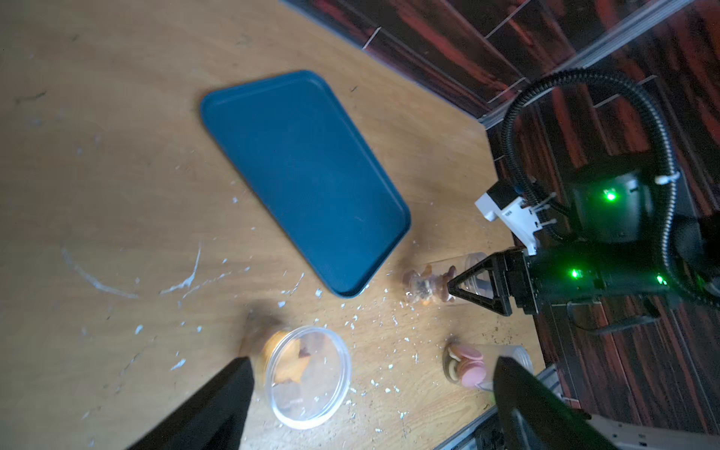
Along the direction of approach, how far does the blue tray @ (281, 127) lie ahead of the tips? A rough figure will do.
Estimated 13 in.
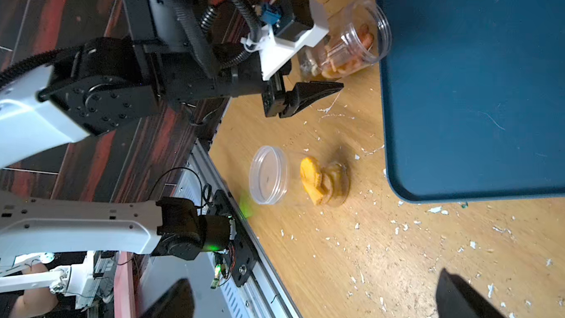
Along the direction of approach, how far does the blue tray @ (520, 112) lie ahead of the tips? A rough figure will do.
Estimated 7 in.
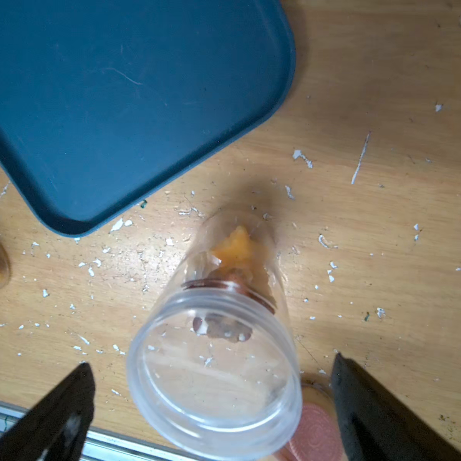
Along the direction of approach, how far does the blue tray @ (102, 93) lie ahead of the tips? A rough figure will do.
Estimated 6 in.
